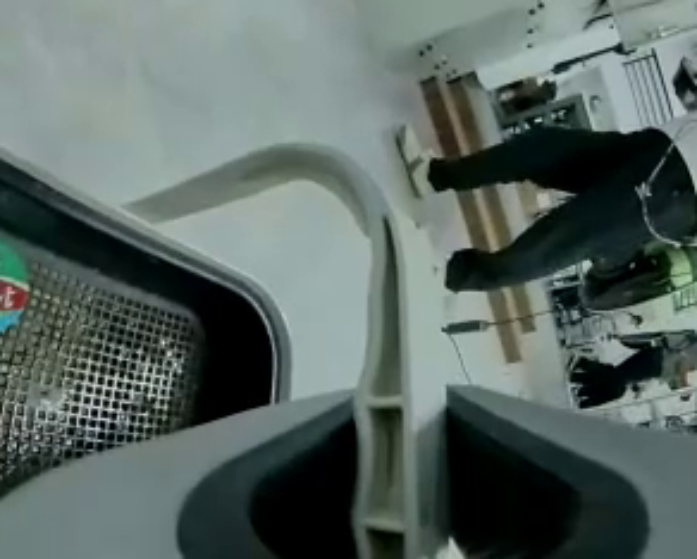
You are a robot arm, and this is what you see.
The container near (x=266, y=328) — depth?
The camera is 0.277 metres from the container near (x=266, y=328).

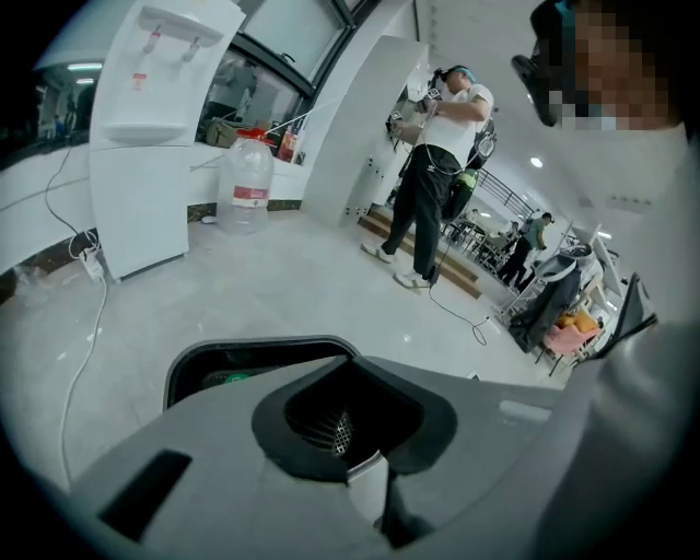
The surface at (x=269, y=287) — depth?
The camera is 0.597 metres from the surface at (x=269, y=287).

